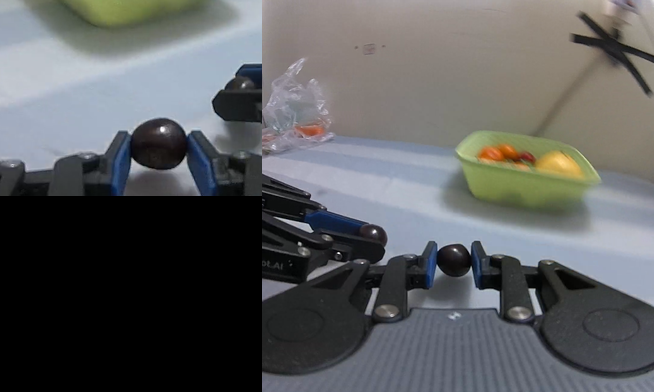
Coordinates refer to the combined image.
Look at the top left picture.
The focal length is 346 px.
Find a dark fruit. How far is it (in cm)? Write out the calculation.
Location: (160, 143)
Edges: (159, 118), (159, 170)
Span in the image = 170 − 118 = 52 px
True span ≈ 2.2 cm
Depth = focal length × true span / span in the image = 346 × 2.2 / 52 = 14.6 cm
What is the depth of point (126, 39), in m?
0.267
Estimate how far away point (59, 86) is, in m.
0.210
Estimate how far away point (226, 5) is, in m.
0.354
